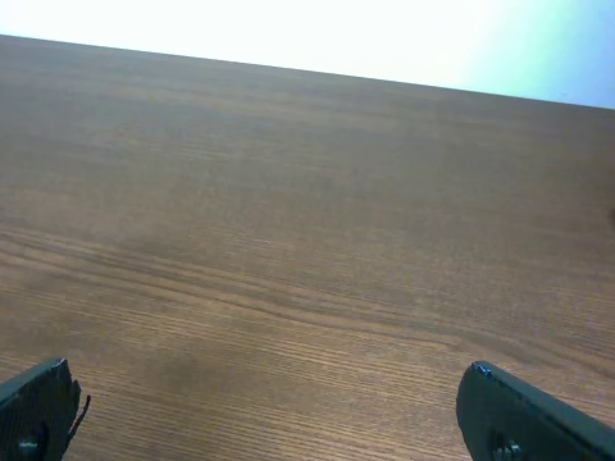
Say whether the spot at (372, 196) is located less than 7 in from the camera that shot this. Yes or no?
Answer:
no
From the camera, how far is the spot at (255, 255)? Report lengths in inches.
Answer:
12.5 in
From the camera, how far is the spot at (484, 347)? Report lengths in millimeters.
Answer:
282 mm
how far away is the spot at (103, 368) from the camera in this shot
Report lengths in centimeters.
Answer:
23.5 cm
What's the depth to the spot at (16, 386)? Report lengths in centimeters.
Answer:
7.1 cm
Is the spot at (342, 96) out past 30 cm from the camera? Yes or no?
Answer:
yes
